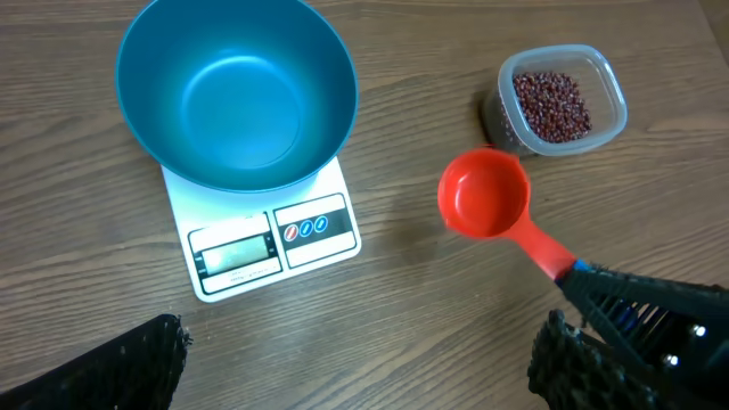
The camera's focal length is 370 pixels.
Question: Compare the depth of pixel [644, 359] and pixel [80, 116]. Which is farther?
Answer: pixel [80, 116]

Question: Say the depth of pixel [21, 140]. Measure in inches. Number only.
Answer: 12.0

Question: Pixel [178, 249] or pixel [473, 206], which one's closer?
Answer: pixel [473, 206]

